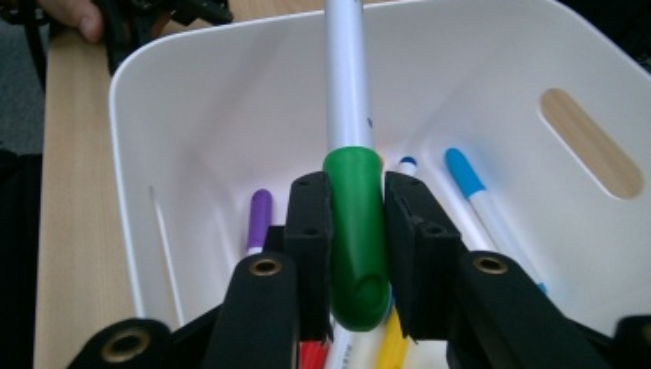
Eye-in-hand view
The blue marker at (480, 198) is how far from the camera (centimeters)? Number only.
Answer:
30
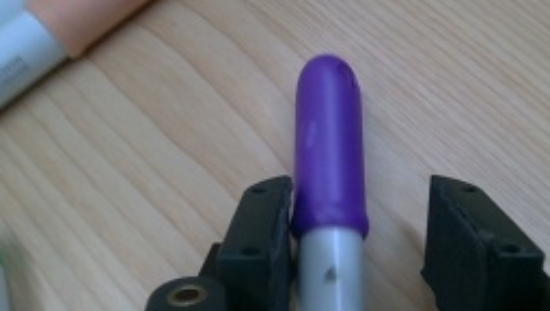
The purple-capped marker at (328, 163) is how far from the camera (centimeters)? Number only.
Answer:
9
